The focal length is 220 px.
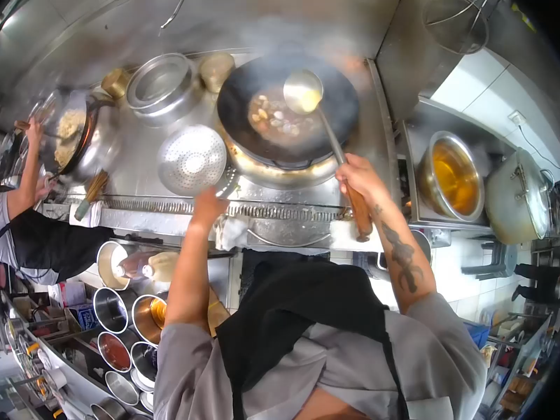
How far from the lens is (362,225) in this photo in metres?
0.356

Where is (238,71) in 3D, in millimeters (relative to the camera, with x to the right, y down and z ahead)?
(-132, -481, 624)

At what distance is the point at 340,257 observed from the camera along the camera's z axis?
1432 millimetres

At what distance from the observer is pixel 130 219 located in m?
0.677

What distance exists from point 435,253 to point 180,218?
1.506 meters

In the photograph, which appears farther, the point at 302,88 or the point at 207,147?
the point at 207,147

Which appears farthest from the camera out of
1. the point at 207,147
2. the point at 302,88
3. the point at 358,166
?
the point at 207,147

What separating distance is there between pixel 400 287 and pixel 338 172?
0.855 ft

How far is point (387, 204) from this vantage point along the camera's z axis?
0.355m

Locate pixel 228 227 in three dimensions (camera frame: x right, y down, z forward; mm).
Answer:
(-152, 52, 629)

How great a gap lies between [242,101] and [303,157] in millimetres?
285

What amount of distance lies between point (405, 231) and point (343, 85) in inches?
21.81

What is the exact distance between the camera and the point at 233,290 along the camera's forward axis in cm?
133.4

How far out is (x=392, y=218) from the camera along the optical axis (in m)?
0.354

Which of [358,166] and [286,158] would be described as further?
[286,158]

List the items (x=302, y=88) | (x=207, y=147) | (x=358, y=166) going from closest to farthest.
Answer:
(x=358, y=166) < (x=302, y=88) < (x=207, y=147)

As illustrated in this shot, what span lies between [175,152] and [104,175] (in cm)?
43.1

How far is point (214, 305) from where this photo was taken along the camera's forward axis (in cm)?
88.7

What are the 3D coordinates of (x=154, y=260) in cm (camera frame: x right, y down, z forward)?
(-34.8, 14.0, 51.6)

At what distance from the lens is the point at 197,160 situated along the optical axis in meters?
0.732

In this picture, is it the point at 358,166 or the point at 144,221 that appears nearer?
the point at 358,166

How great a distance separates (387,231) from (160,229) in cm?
69.9

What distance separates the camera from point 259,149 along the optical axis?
0.655 meters
